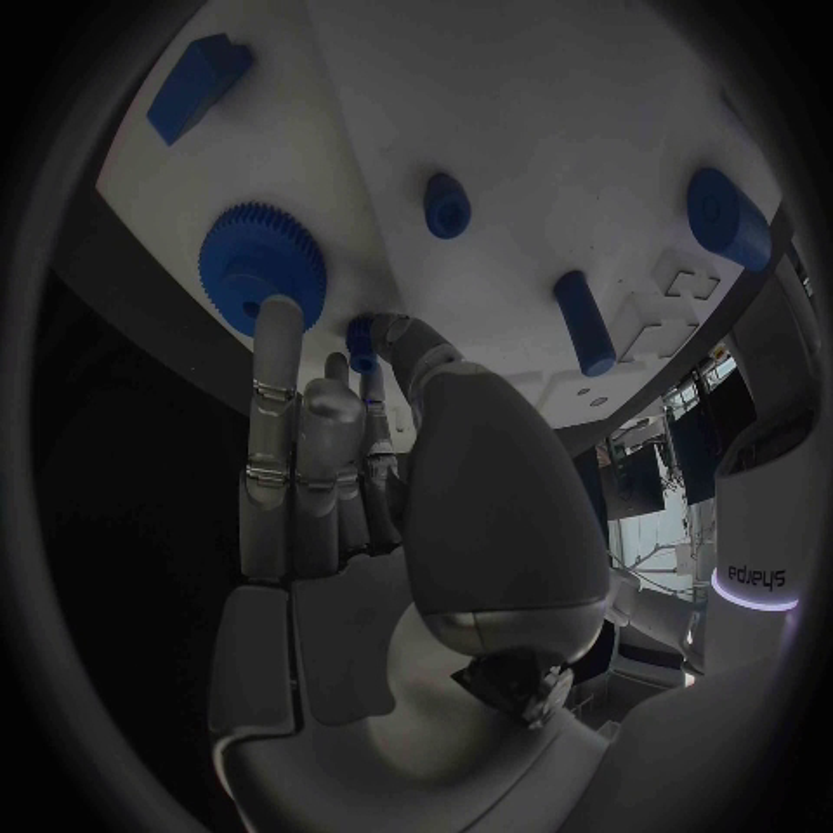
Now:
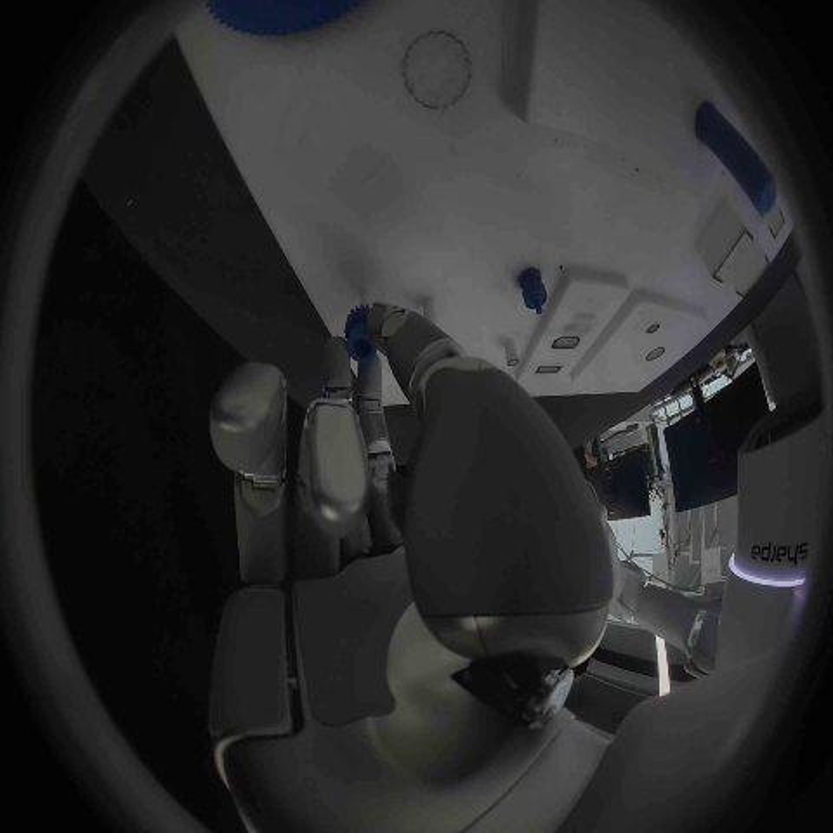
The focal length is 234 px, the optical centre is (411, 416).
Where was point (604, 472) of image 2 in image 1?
[618, 470]
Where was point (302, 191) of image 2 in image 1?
[309, 376]
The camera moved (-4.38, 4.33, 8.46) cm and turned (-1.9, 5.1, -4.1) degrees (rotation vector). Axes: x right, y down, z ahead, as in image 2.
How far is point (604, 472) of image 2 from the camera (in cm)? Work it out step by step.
In image 1: (618, 470)
Lens distortion: too large to triangulate
Depth by eye: about 126.4 cm
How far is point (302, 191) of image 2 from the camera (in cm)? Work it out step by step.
In image 1: (309, 376)
Lens distortion: too large to triangulate
Depth by eye: about 7.8 cm
